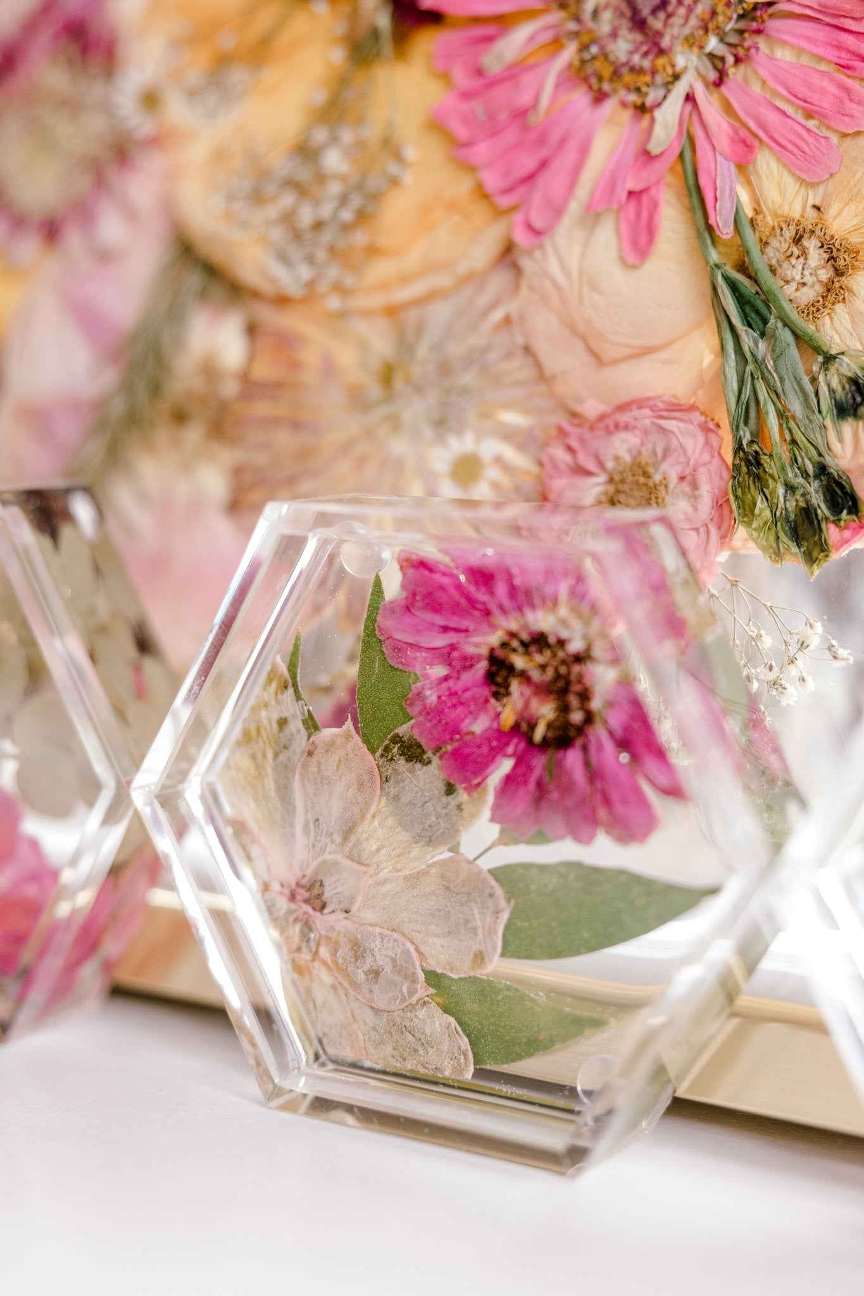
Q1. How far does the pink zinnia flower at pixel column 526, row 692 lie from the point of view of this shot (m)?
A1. About 0.277 metres.

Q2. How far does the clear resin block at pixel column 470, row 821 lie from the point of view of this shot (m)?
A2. About 0.284 metres.

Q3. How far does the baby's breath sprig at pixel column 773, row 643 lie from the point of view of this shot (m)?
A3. About 0.309 metres.

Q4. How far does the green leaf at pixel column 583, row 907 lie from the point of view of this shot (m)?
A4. About 0.279 metres.

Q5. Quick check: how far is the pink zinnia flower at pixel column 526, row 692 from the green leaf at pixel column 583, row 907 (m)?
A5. About 0.033 metres.

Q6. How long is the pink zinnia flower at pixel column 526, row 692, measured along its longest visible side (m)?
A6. About 0.054 metres.

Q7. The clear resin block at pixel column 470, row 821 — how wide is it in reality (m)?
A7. About 0.106 metres.

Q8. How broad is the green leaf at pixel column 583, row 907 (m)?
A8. About 0.013 metres.

